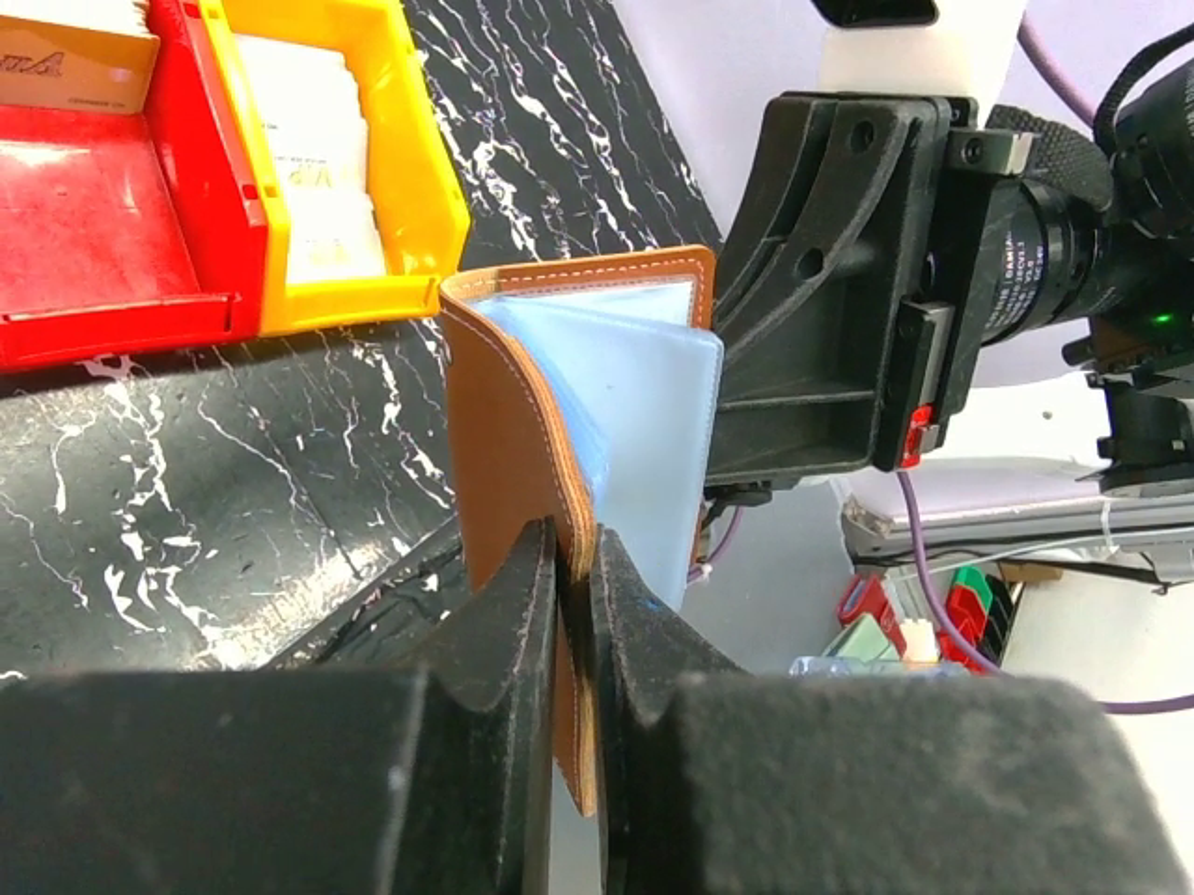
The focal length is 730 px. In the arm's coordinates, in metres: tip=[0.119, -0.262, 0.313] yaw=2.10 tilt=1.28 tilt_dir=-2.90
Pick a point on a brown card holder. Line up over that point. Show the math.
Brown card holder: pixel (515, 470)
Going straight down, the gripper lands at: (156, 613)
Gap right in the image ≈ -0.013 m (measured in the arm's xy plane; from this camera angle, the point appears right of the landing spot)
Gap up in the image ≈ 0.014 m
Image right, in the arm's axes = (cos(yaw), sin(yaw)) = (cos(2.10), sin(2.10)) = (-0.505, 0.863)
Image up, in the arm's axes = (-sin(yaw), cos(yaw)) = (-0.863, -0.505)
Move = gap right * image right + gap up * image up = -0.013 * (-0.505, 0.863) + 0.014 * (-0.863, -0.505) = (-0.006, -0.018) m
Goal = tip + move = (0.119, -0.262) + (-0.006, -0.018) = (0.113, -0.280) m
Distance to move = sqrt((-0.006)^2 + (-0.018)^2) = 0.019 m
Already lined up (within 0.02 m)? 0.019 < 0.02, so yes
